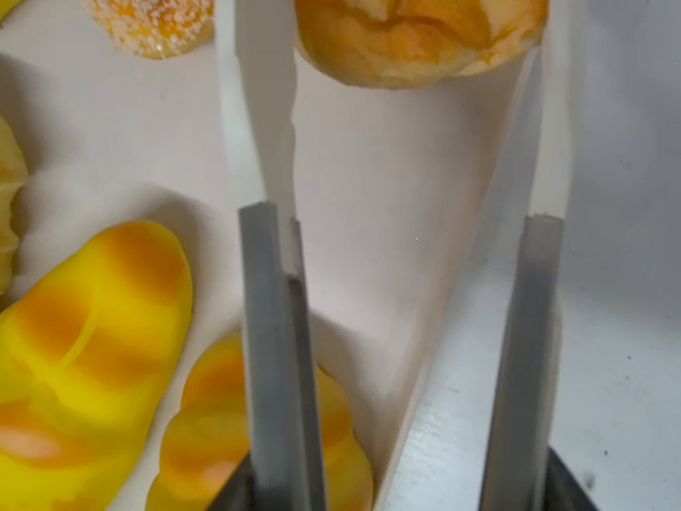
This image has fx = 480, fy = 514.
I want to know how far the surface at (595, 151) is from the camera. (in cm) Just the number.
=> 15.7
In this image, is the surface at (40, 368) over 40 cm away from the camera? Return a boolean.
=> False
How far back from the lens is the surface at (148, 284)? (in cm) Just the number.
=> 16.1
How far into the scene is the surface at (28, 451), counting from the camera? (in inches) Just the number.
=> 6.3
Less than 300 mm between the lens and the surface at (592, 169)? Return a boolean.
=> True
